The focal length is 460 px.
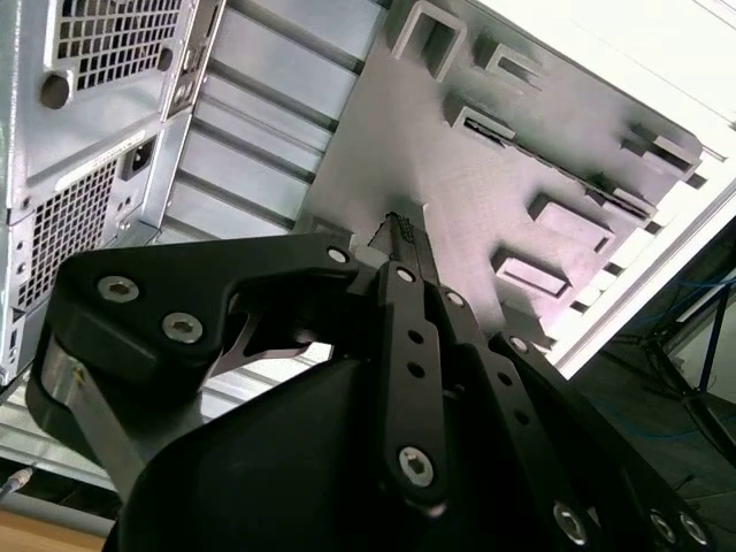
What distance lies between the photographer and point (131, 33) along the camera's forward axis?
170 mm

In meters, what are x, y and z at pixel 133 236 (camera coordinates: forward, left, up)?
(0.310, 0.159, 0.025)

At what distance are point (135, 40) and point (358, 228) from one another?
18.3 cm

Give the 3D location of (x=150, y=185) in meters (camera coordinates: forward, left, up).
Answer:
(0.310, 0.148, 0.059)

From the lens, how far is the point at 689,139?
28.6 centimetres

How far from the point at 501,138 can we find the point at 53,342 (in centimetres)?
24.3

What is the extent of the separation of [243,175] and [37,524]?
2.910 feet

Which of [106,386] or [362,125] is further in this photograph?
[362,125]

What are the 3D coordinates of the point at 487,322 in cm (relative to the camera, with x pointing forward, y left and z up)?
(36.6, -9.7, -4.0)

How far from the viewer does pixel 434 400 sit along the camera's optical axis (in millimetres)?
80

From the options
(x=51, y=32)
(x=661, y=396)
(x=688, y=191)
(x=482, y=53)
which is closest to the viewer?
(x=51, y=32)

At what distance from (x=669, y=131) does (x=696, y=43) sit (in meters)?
0.050

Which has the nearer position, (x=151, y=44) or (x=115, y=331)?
(x=115, y=331)

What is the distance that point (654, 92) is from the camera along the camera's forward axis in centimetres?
27.5

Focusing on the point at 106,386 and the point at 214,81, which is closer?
the point at 106,386

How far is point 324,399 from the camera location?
0.079 m

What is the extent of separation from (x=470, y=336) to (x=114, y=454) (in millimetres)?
80

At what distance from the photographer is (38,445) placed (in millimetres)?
475

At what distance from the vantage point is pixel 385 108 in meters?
0.283

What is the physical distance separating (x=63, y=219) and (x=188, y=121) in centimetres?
10.9

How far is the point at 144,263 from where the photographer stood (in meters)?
0.084

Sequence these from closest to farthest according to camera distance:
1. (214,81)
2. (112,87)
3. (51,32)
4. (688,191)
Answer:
(51,32) < (112,87) < (214,81) < (688,191)

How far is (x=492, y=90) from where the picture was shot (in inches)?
10.80
